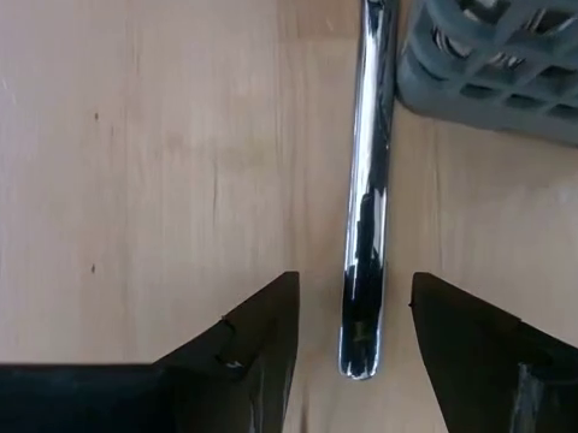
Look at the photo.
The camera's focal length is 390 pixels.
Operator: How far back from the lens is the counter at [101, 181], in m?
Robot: 0.123 metres
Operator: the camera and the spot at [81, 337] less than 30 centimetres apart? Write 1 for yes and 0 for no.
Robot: 1
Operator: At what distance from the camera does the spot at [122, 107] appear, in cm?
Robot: 12.4 centimetres
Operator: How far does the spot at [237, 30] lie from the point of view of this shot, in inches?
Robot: 4.9 inches
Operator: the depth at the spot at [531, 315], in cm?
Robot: 11.1 centimetres
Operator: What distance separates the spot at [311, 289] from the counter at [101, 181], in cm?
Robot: 7.3 centimetres
